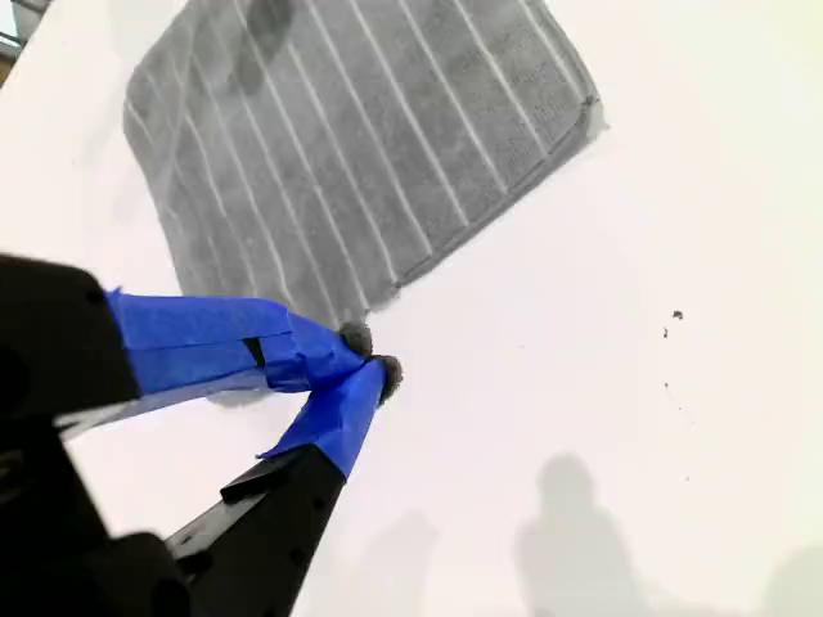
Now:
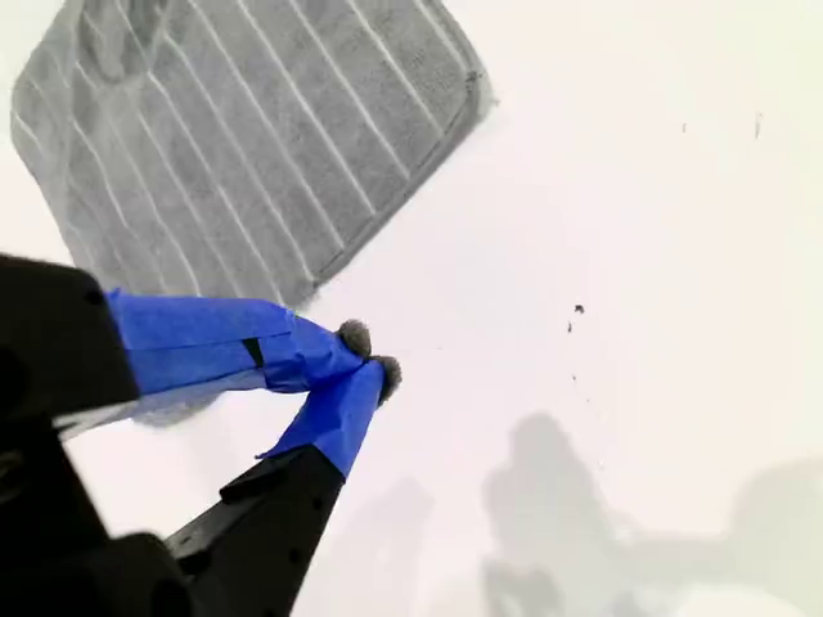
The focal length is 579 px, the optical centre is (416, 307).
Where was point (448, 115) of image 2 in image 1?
[555, 135]
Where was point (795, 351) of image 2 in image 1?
out of view
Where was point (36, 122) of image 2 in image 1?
[147, 112]
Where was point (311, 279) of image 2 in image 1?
[395, 280]
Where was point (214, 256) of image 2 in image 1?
[303, 250]
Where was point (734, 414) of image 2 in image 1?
out of view
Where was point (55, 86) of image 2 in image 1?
[170, 79]
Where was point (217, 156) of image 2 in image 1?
[319, 156]
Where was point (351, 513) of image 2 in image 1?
[409, 515]
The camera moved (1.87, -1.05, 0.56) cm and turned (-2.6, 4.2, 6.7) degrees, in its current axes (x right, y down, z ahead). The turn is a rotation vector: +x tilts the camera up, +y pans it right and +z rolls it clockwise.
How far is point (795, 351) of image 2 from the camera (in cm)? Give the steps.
Match in image 1: out of view, so can't triangulate
Depth: about 19.7 cm
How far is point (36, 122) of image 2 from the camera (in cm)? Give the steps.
Match in image 1: (147, 112)
Lens distortion: small
Without the rotation = (147, 112) rotated by (2.6, -4.2, -6.7) degrees = (65, 111)
Shift in x = 65 - 36 = 29 px
Pixels from centre = 65 - 416 = -351 px
Depth = (focal length * move right - pixels from centre * move ahead) / shift = (579 * 1.87 - (-351) * 0.56) / 29 = (1082.73 - (-196.56)) / 29 = 1279.29 / 29 = 44.1 cm
